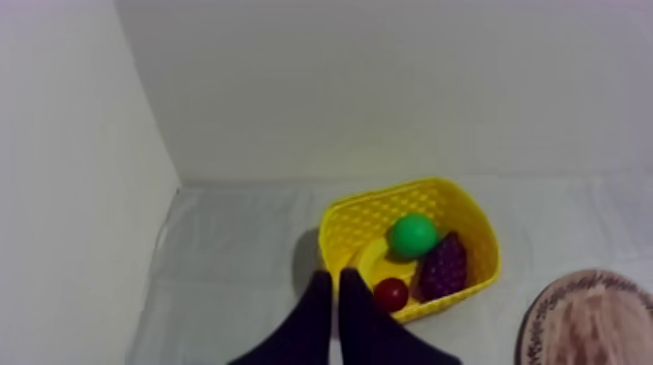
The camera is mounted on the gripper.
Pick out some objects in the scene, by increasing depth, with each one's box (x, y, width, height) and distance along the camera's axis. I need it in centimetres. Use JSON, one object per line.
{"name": "round wooden board", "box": [516, 270, 137, 95], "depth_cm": 46.0}
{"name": "red ball", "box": [373, 278, 36, 35], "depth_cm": 47.4}
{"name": "purple toy grapes", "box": [419, 232, 48, 69], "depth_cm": 49.2}
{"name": "green ball", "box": [389, 214, 49, 45], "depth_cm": 52.0}
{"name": "yellow plastic basket", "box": [319, 178, 181, 144], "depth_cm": 54.1}

